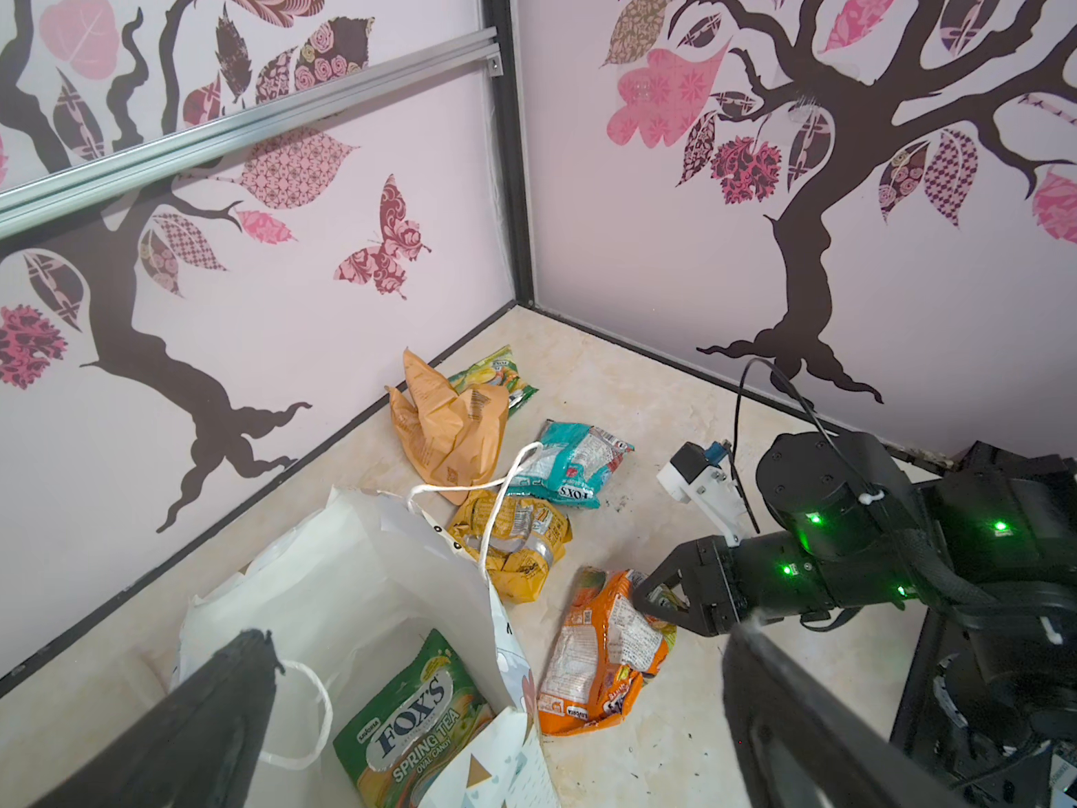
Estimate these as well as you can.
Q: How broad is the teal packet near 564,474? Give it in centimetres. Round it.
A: 9cm
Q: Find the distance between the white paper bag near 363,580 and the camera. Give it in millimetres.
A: 393mm
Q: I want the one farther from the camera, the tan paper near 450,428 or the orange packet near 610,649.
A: the tan paper
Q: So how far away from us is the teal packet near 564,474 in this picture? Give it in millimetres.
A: 567mm
